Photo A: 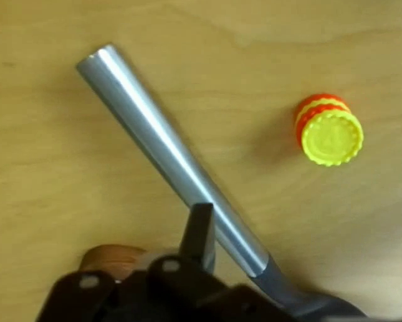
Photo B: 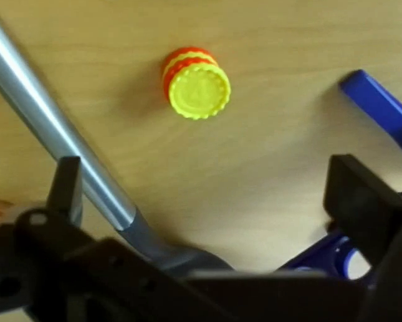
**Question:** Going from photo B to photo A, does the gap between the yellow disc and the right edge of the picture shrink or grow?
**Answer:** Shrink.

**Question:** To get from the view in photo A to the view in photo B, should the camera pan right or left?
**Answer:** Right.

